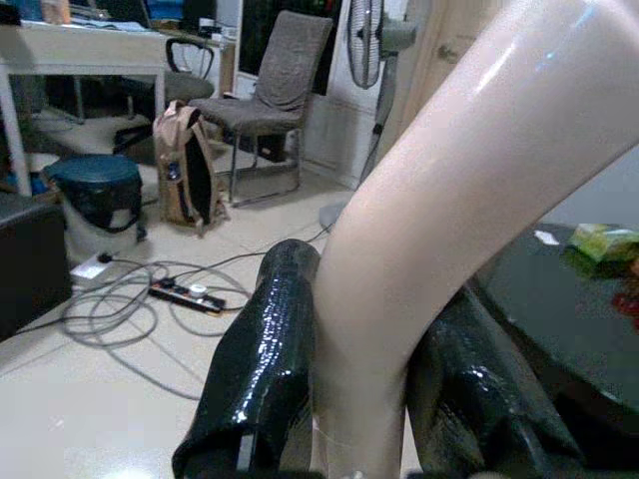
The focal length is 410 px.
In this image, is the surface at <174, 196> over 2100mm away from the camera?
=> no
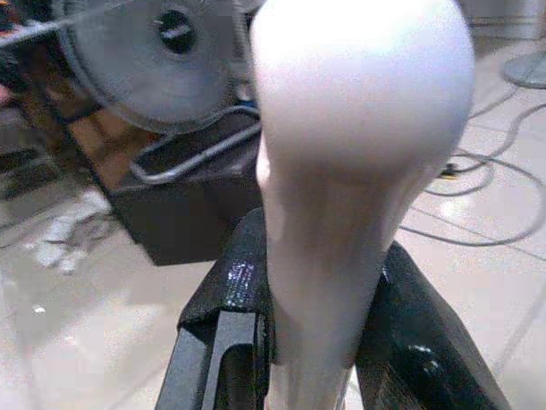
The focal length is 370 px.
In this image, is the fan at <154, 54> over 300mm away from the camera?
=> yes
